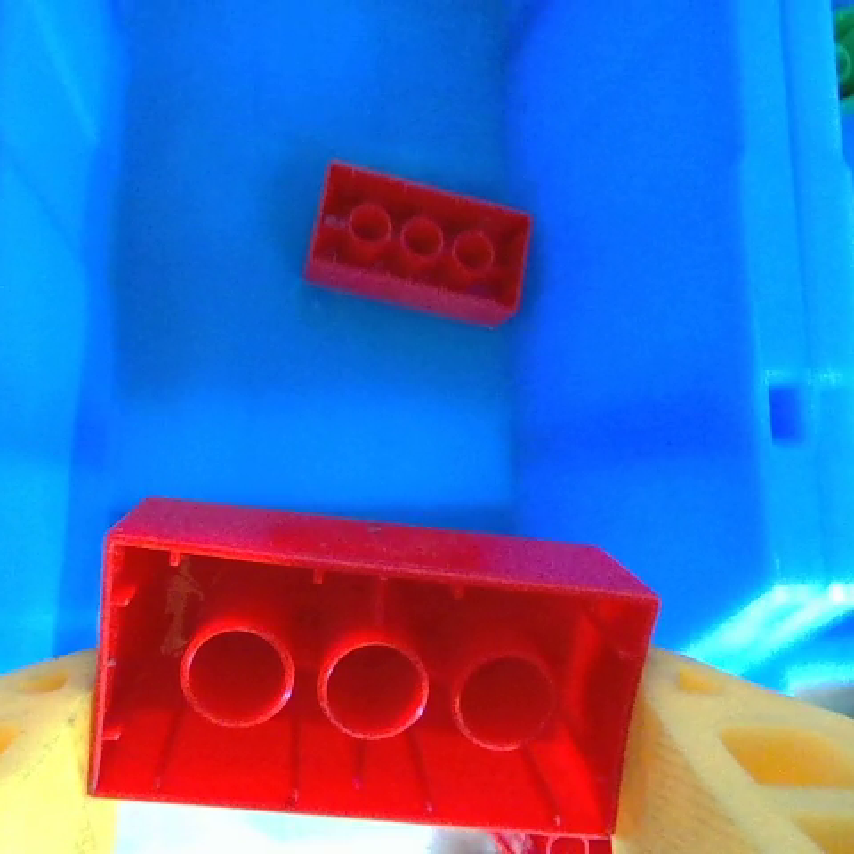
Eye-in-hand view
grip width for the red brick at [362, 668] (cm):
3
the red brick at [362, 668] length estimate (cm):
6
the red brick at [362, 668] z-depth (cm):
8
